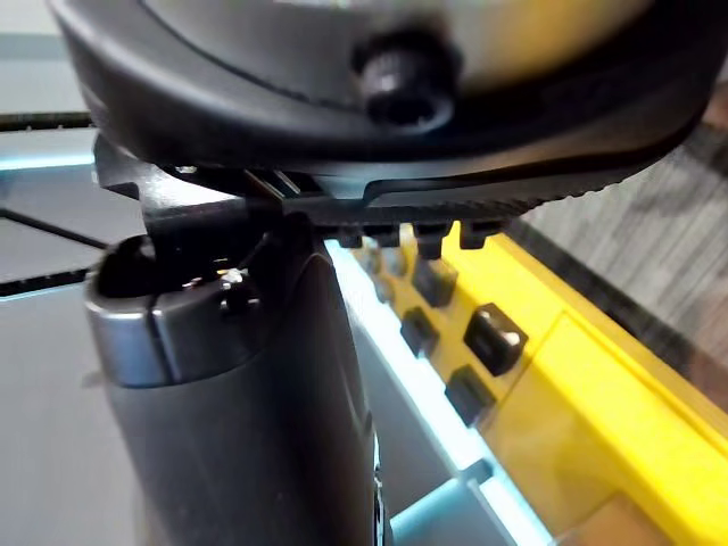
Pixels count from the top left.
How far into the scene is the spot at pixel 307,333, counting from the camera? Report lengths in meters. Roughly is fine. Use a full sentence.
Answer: The spot at pixel 307,333 has a depth from the camera of 0.06 meters.
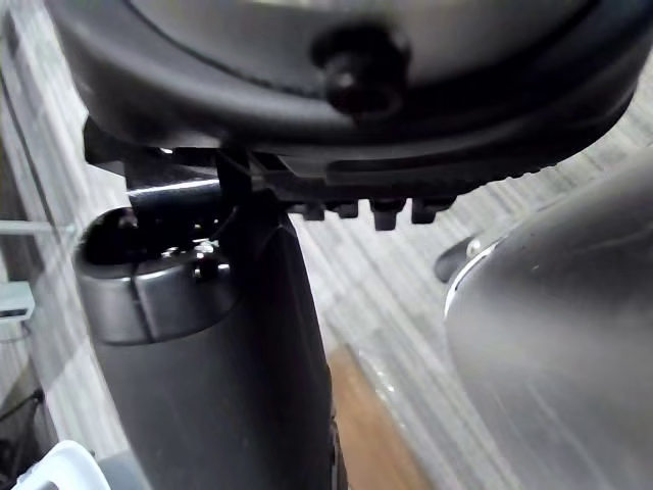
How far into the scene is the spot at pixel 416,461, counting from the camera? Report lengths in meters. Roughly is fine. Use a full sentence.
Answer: The spot at pixel 416,461 has a depth from the camera of 0.71 meters.
